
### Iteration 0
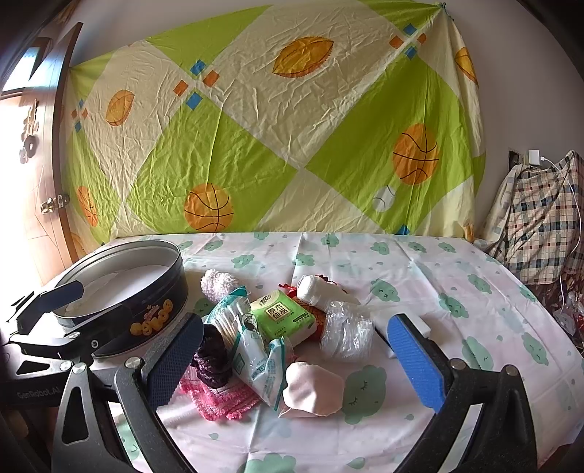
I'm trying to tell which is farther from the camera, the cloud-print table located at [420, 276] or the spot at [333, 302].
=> the cloud-print table located at [420, 276]
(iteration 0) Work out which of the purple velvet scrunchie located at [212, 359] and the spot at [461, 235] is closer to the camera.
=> the purple velvet scrunchie located at [212, 359]

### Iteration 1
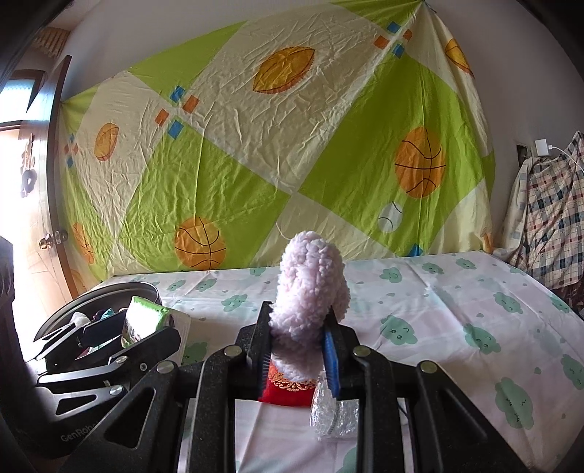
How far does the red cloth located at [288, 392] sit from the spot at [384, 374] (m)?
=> approximately 0.137m
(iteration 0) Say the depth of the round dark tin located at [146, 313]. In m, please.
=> approximately 0.228m

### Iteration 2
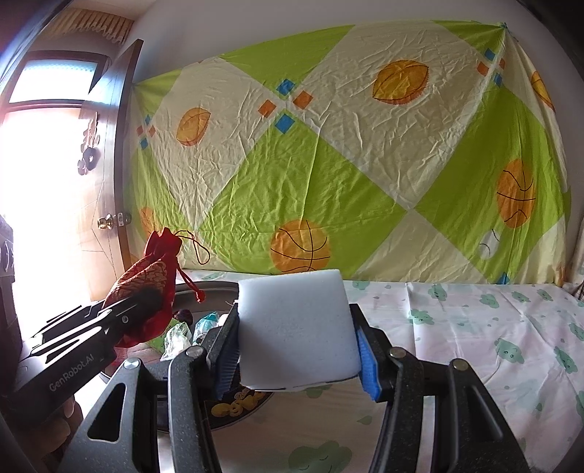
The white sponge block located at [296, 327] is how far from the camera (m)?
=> approximately 0.096m
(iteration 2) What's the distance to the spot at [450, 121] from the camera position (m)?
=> approximately 0.327m
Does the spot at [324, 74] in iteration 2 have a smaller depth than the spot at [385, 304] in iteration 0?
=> no
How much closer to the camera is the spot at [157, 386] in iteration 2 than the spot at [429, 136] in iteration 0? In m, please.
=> 0.375m
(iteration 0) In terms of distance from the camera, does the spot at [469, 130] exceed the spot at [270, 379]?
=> yes
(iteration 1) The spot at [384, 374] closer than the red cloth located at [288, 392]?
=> yes
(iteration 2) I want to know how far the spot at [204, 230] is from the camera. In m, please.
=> approximately 0.600m
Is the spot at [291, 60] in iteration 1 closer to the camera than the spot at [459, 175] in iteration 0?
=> yes
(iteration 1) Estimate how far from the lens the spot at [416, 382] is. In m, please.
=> approximately 0.060m
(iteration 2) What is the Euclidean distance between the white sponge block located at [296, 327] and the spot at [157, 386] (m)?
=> approximately 0.064m
